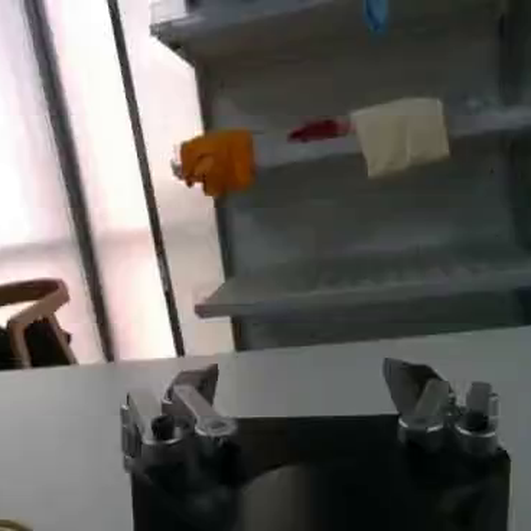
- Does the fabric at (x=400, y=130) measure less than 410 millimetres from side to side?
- yep
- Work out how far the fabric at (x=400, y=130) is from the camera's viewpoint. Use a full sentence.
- In camera coordinates, the fabric at (x=400, y=130) has a depth of 1073 millimetres.
